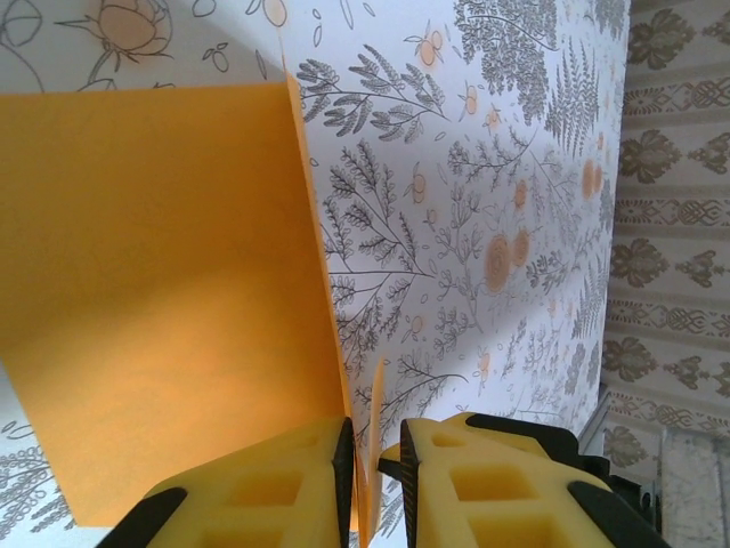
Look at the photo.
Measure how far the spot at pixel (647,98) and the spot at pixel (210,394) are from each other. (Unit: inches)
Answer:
25.5 inches
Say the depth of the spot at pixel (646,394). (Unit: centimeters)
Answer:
62.2 centimeters
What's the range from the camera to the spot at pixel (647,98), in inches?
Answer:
22.2 inches
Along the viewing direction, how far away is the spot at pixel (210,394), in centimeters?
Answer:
13.4 centimeters
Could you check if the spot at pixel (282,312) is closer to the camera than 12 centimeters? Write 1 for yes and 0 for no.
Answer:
0
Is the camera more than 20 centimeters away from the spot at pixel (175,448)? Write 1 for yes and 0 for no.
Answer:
0
